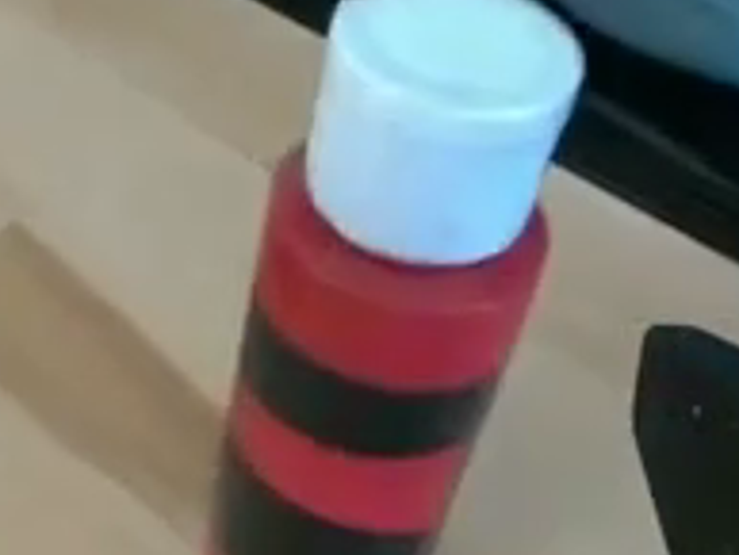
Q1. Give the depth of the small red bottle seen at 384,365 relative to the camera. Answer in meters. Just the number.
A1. 0.148

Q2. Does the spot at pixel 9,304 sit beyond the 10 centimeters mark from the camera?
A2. yes

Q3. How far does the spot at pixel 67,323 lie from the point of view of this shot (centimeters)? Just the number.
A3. 22.5

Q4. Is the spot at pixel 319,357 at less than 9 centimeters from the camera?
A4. no

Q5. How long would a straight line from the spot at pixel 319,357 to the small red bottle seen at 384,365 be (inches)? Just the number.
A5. 0.3

